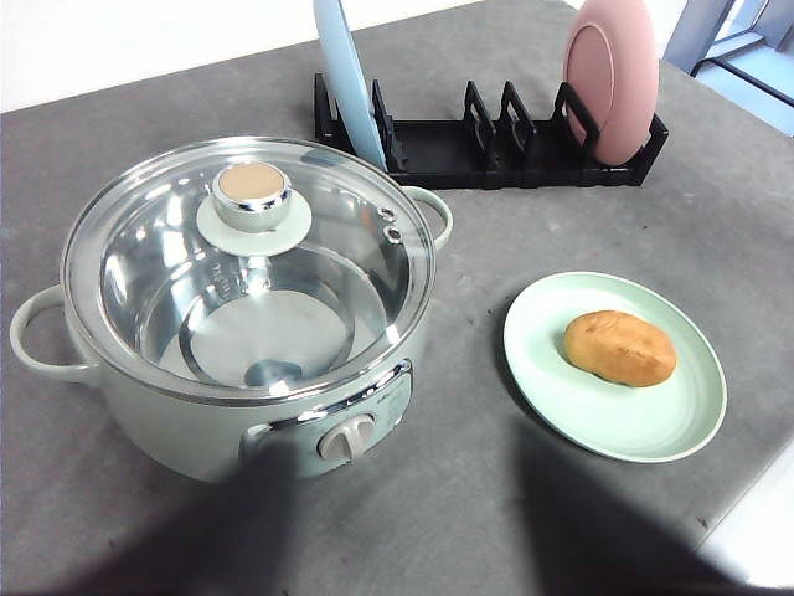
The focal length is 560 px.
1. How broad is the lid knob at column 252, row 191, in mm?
44
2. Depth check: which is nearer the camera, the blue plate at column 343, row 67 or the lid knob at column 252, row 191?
lid knob
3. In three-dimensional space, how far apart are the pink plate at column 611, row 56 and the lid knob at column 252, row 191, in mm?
452
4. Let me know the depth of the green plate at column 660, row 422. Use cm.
49.3
